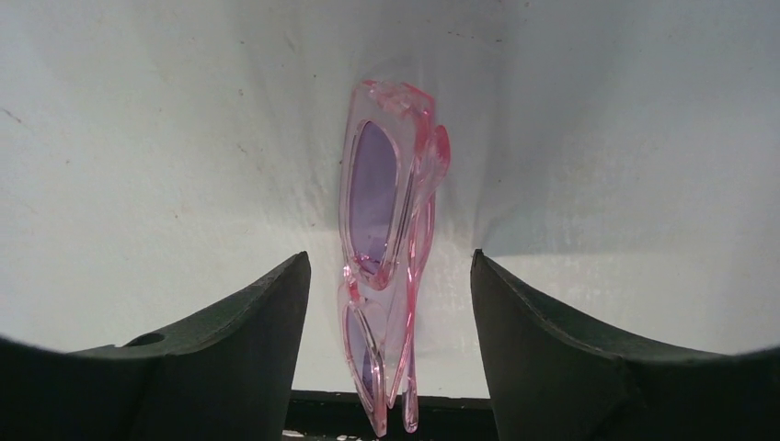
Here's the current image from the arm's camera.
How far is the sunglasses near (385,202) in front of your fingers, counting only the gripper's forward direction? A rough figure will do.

2 cm

